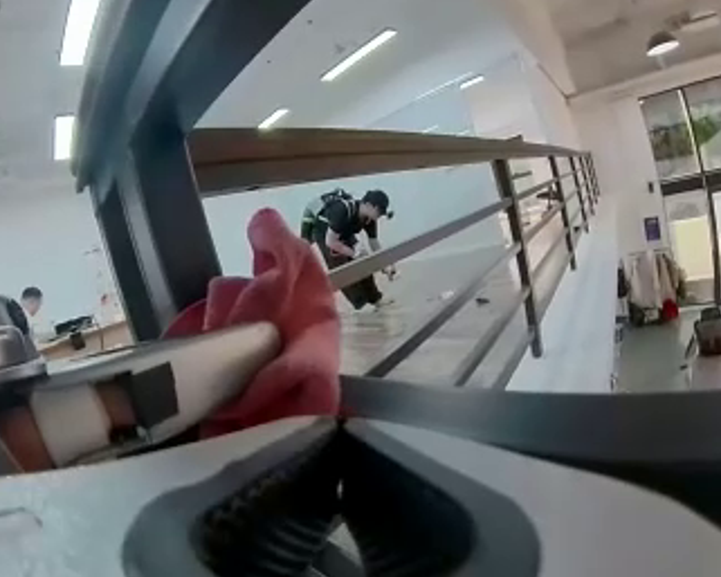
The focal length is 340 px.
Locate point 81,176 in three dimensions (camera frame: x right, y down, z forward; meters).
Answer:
(-0.260, -0.099, 0.244)

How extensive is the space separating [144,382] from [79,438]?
0.04 metres

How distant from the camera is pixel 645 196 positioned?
491.9 cm

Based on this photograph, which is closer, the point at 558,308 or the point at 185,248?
the point at 185,248

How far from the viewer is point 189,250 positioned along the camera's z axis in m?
0.19

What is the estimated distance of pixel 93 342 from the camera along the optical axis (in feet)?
3.11

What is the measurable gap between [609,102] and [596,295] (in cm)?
547.4

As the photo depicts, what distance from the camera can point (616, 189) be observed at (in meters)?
5.19

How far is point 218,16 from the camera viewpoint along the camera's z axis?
0.10 m

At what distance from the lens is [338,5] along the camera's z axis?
3153 millimetres

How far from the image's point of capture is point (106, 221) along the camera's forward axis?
258 mm

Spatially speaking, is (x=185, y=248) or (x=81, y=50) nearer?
(x=185, y=248)

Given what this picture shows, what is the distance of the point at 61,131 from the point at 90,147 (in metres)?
3.89

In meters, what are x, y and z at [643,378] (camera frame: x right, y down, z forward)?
(4.134, 1.405, 4.142)

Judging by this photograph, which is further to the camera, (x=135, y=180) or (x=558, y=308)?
(x=558, y=308)

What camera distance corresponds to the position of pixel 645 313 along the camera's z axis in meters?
5.26

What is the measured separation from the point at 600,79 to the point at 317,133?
6.91 metres

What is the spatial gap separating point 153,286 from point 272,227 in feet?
0.32

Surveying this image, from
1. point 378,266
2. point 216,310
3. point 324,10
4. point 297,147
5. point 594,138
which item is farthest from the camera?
point 594,138

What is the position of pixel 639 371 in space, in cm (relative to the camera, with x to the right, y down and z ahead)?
(421.2, 135.0, 432.6)

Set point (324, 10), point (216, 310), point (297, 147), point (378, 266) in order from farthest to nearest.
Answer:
point (324, 10) → point (378, 266) → point (297, 147) → point (216, 310)

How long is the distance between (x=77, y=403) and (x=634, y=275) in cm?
726.6

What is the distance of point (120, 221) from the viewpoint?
26.2 cm
